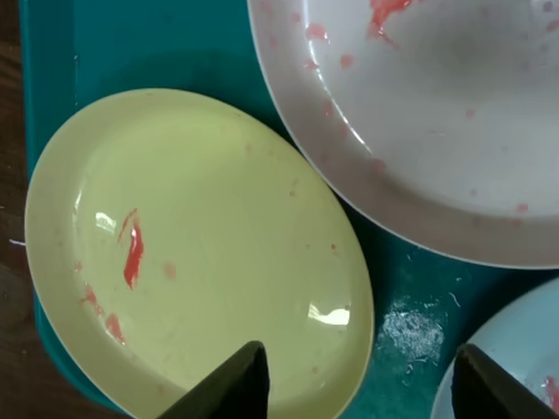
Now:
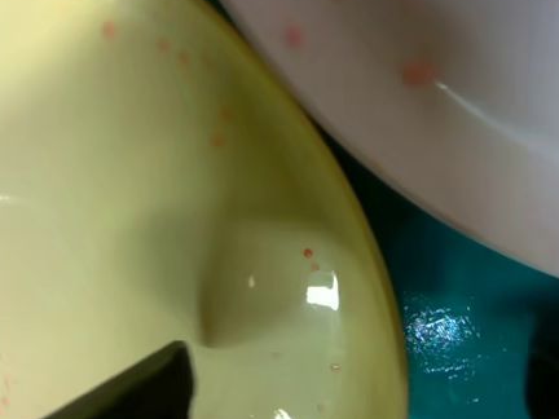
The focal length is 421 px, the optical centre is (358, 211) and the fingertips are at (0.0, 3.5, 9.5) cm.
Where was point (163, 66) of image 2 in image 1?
[270, 162]
